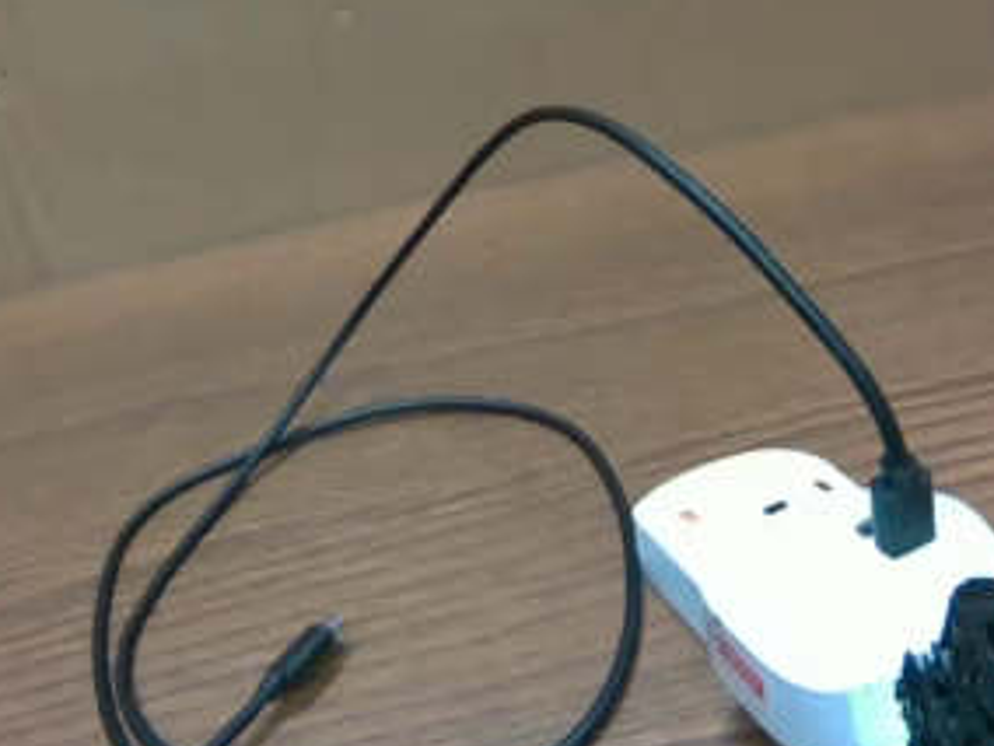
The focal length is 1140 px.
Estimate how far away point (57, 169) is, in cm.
62.6
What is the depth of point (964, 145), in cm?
57.5
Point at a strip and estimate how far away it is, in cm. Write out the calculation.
Position in the image: (820, 583)
Opposite edges: (752, 717), (965, 504)
Size in pixels = √((965 - 752)² + (717 - 504)²) = 301 px
Actual size ≈ 7.1 cm
Depth = focal length · actual size / size in pixels = 1140 · 7.1 / 301 = 26.9 cm
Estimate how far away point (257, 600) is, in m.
0.376
